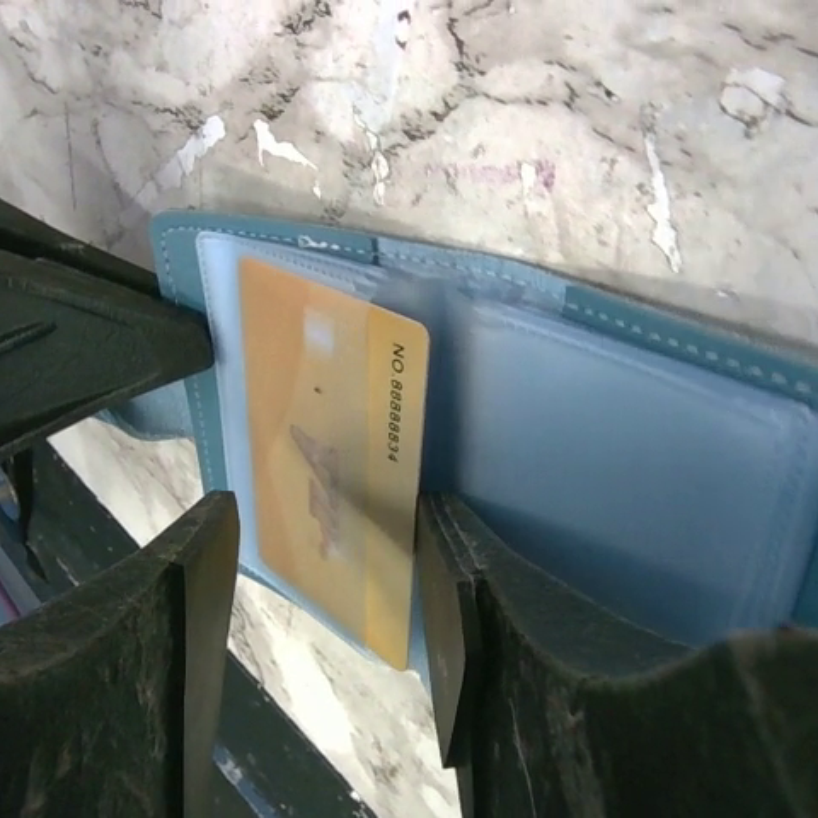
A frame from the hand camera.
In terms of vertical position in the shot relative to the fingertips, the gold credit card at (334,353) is further up.
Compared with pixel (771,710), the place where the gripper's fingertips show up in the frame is higher.
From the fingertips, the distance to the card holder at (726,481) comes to 7.4 centimeters.
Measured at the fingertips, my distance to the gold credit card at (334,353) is 3.0 centimeters.
